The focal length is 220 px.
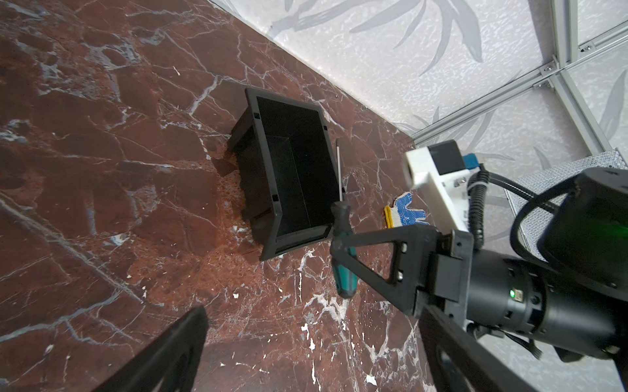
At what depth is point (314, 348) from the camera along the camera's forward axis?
29.6cm

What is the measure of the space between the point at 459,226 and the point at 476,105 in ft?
2.243

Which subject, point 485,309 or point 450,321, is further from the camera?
point 485,309

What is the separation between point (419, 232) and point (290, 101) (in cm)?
21.8

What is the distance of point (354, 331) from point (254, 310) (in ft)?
0.592

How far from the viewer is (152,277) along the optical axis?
0.208 meters

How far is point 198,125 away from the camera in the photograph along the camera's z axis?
27.8cm

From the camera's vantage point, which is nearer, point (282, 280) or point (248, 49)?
point (282, 280)

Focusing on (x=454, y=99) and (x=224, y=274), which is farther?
(x=454, y=99)

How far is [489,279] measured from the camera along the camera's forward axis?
16.5cm

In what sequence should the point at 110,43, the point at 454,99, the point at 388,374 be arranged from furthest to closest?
the point at 454,99 → the point at 388,374 → the point at 110,43

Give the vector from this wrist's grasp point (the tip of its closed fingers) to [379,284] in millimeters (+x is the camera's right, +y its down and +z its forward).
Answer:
(56, 19, 90)

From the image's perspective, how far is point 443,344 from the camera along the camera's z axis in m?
0.078

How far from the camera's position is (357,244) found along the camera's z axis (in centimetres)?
20.1

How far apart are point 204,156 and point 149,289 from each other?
14.5 cm

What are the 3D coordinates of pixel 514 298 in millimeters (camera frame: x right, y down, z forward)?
(146, 70, 159)

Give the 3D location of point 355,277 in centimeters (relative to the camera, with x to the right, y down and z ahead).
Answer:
(4.0, 7.3, 20.7)

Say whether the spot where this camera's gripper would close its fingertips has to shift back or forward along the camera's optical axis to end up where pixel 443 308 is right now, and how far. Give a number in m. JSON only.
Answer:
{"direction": "forward", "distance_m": 0.056}

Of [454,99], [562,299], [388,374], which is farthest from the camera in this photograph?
[454,99]

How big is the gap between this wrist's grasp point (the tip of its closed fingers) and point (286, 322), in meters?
0.215

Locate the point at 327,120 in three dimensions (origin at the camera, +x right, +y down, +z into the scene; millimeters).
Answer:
(30, -147, 466)

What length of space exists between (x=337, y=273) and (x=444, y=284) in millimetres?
90

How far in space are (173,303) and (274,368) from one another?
5.27 inches

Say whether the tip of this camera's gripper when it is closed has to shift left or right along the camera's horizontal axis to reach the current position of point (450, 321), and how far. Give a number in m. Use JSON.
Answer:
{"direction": "right", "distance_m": 0.050}

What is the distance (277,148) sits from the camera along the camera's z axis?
351mm

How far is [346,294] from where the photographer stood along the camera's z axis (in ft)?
0.674

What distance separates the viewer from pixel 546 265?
0.167m
